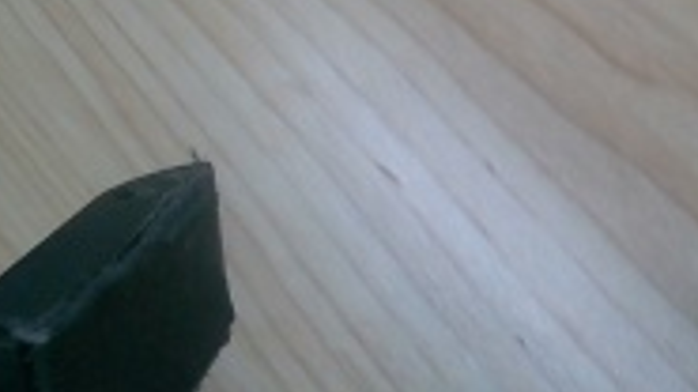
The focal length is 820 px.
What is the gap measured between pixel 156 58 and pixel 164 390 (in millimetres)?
91

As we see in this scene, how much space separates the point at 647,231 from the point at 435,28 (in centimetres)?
5.6

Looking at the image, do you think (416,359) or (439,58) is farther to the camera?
(439,58)

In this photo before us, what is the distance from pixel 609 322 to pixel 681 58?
54mm

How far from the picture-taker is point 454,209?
0.451ft

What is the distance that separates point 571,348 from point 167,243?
0.07 metres

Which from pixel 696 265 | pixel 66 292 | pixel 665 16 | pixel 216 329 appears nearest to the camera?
pixel 66 292

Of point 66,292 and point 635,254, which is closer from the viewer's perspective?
point 66,292

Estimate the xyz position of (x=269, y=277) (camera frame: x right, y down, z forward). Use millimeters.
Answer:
(-12, 13, 137)

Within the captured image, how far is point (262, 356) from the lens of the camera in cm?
13.1

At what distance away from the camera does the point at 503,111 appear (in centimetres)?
14.5

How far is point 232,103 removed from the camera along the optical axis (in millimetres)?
154

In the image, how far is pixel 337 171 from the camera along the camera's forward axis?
5.67 inches

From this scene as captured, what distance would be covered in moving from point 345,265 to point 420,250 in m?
0.01

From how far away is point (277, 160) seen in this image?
0.482ft

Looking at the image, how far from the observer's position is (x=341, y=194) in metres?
0.14

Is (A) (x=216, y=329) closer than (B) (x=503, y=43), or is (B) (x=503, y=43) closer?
(A) (x=216, y=329)

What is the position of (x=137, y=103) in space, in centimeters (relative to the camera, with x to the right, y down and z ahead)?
(-3.7, -1.7, 15.7)

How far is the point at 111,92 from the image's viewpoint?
6.25 inches

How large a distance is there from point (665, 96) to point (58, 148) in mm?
108

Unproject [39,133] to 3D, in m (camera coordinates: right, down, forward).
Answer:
(-0.053, -0.011, 0.157)

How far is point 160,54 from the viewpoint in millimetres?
161

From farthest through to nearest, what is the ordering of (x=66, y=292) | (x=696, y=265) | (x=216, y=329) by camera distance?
(x=696, y=265) > (x=216, y=329) > (x=66, y=292)
